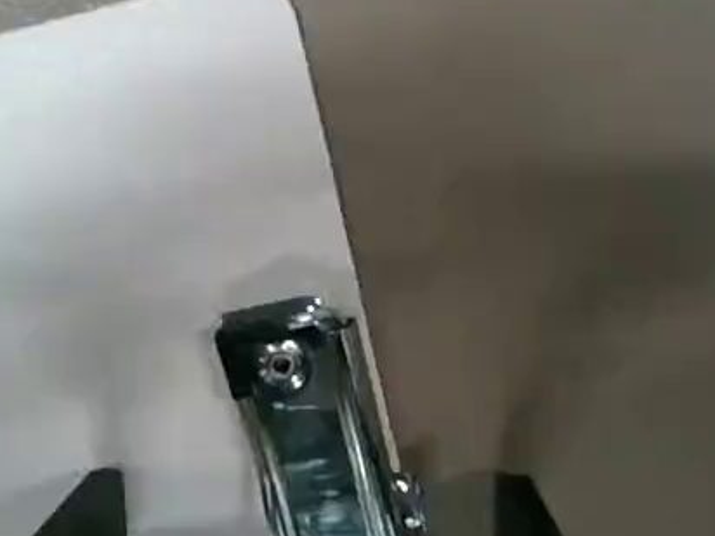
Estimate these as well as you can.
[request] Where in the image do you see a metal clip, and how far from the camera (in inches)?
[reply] (x=314, y=488), 5.4in
